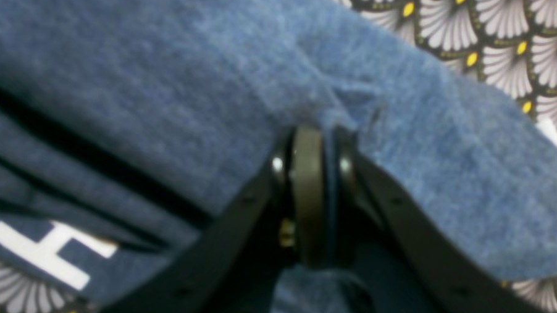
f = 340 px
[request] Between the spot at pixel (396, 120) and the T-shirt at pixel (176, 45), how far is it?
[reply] approximately 3 inches
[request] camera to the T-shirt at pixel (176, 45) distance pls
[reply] approximately 5 inches
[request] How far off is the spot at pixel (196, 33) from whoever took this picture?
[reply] approximately 5 inches
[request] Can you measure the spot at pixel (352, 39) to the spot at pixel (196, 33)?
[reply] approximately 2 inches
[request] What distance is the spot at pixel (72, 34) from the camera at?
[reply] approximately 5 inches
